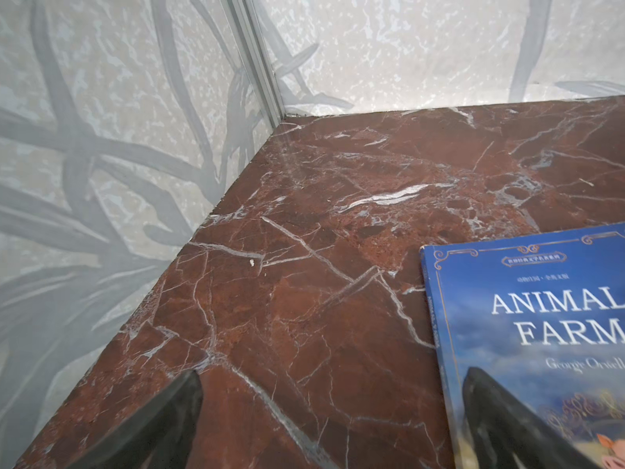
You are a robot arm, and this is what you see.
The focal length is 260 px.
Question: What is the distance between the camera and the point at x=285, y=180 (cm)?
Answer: About 36.5 cm from the camera.

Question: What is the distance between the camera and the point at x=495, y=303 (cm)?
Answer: About 16.9 cm from the camera.

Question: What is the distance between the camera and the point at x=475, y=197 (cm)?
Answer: About 25.0 cm from the camera.

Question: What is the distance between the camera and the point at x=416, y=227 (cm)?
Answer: About 24.5 cm from the camera.

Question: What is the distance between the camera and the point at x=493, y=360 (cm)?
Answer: About 15.0 cm from the camera.

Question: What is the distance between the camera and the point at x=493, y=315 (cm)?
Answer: About 16.5 cm from the camera.

